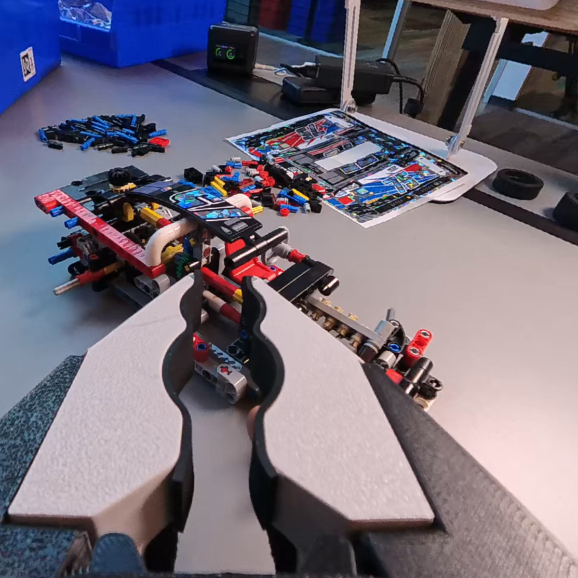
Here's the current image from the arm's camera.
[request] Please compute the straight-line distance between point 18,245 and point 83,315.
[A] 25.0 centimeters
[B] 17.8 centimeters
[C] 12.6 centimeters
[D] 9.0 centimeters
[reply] [D]
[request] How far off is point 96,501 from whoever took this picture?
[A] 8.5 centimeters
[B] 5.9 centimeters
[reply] [B]
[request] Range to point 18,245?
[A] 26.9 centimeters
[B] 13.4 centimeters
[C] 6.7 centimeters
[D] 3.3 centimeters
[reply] [A]
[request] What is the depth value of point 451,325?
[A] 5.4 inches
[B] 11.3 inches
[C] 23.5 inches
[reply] [B]
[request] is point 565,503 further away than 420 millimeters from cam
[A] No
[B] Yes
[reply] [A]
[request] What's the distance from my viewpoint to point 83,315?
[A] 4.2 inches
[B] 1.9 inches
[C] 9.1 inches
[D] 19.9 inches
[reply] [C]
